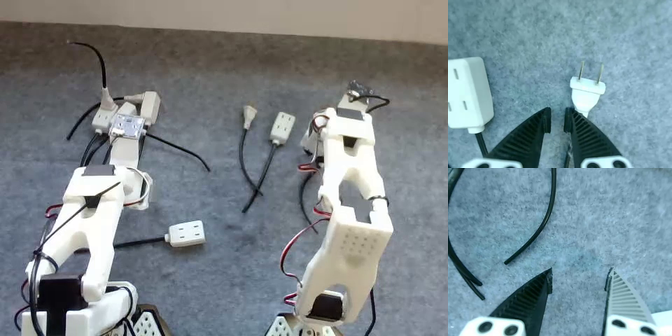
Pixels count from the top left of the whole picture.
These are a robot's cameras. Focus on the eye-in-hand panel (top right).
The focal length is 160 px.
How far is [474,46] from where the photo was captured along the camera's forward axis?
117 millimetres

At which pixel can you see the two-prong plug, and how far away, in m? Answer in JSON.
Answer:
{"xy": [587, 91], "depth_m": 0.108}

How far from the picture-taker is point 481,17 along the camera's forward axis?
0.366 feet

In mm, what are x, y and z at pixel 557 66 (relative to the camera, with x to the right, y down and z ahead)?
(-5, -13, 115)

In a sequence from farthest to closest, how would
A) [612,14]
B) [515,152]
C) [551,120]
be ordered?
[551,120], [612,14], [515,152]

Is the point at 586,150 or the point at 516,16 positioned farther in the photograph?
the point at 516,16

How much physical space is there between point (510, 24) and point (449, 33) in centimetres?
4.8

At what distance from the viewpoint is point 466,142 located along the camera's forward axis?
0.137m

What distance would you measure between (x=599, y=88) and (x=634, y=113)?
37 mm

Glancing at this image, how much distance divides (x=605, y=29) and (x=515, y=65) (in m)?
0.069

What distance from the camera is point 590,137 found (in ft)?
0.302

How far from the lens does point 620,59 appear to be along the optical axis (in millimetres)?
111

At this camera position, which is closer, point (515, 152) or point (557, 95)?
point (515, 152)

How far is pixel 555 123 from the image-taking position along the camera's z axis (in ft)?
0.412

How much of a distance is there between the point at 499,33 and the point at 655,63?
111 millimetres

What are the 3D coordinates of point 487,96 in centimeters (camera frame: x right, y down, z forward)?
(-5.7, 0.9, 11.9)

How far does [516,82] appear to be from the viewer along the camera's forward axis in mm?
120

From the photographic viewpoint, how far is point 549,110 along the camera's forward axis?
4.63 inches
